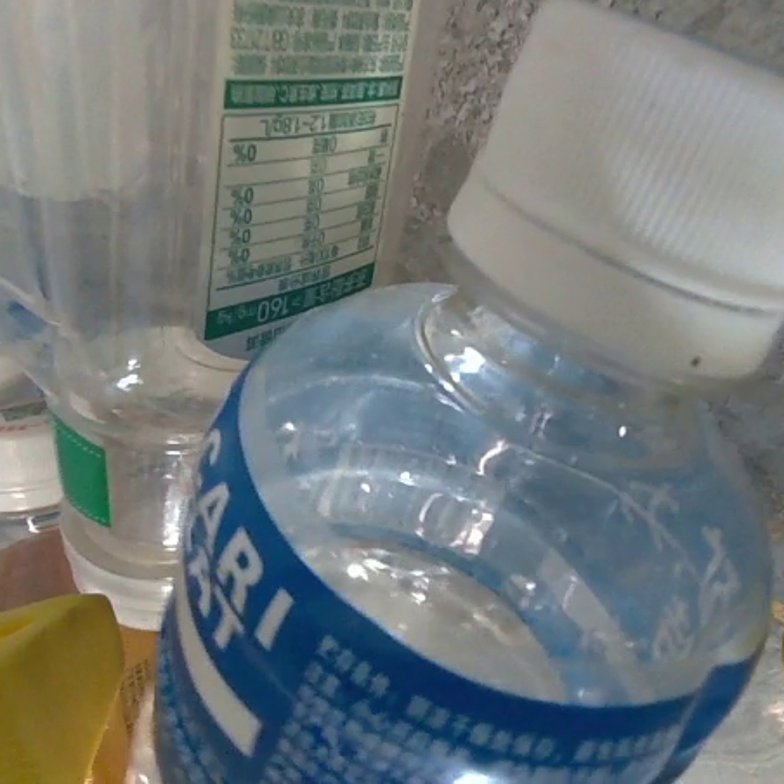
Gripper needs to face the blue bottle at column 474, row 562. What's the shift across and up/down in centimetres? Answer: Right by 0.1cm, then up by 2.9cm
